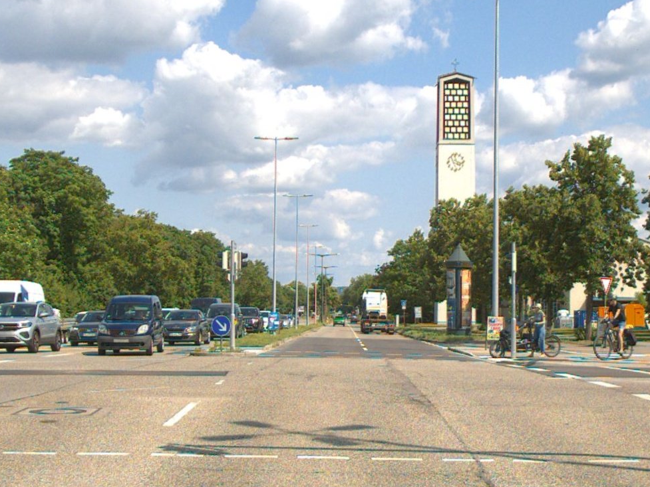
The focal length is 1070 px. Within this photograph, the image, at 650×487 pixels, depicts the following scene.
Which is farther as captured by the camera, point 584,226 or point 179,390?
point 584,226

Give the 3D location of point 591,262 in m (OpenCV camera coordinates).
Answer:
(13.21, 0.92, 53.04)

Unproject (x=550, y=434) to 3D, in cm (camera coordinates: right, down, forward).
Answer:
(256, 207, 1206)

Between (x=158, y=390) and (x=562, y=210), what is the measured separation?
40.2 metres

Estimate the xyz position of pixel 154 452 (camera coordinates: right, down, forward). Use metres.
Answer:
(-1.65, 1.92, 10.33)

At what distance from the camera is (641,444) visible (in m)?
11.2

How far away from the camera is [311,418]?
13357 millimetres

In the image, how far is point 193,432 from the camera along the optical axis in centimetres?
1197

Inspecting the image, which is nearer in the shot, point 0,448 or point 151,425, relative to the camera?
point 0,448

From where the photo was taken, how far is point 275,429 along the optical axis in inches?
484

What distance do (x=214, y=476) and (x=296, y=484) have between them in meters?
0.73

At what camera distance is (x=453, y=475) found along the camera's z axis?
30.2ft

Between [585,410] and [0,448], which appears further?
[585,410]

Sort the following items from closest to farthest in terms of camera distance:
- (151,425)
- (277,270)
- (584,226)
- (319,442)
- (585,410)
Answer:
(319,442) < (151,425) < (585,410) < (584,226) < (277,270)

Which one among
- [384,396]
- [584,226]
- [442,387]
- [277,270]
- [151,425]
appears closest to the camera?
[151,425]

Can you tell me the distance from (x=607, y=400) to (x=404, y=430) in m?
4.74

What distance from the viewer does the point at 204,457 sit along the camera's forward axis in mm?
10101

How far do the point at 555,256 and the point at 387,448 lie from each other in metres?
45.8

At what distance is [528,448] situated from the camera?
36.1 feet

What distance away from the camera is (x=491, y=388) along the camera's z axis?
18.1m

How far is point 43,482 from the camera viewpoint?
8.56m

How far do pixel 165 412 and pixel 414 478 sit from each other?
17.9ft

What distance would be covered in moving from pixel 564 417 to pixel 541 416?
0.92 feet
